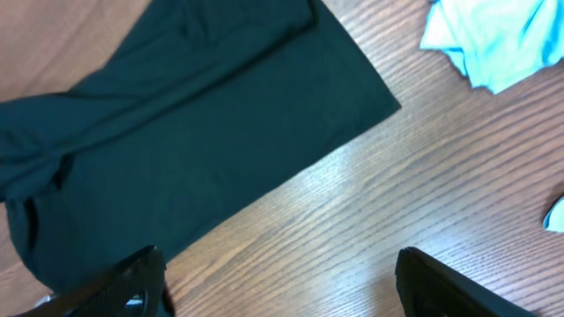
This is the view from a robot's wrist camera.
Question: The black fabric @ (238, 86), left of the hand or right of it?
Answer: Left.

Question: How far must the jaws travel forward to reach the level of the black fabric @ (238, 86)?
Answer: 27.3 cm.

